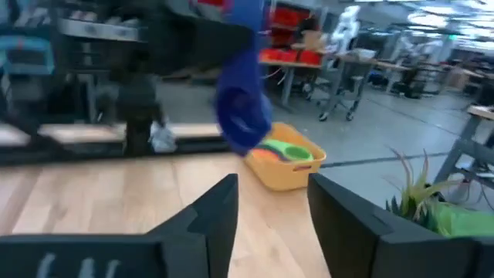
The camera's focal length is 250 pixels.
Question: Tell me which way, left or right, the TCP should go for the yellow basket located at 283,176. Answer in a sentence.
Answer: With respect to the fingers, the yellow basket located at 283,176 is located on the right.

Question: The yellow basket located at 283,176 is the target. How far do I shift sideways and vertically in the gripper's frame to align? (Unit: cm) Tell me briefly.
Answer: Go 6.1 centimeters right and 18.8 centimeters down.

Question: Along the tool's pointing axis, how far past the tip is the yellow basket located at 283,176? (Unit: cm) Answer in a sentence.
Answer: The axial distance from the jaws to the yellow basket located at 283,176 is 35.2 centimeters.

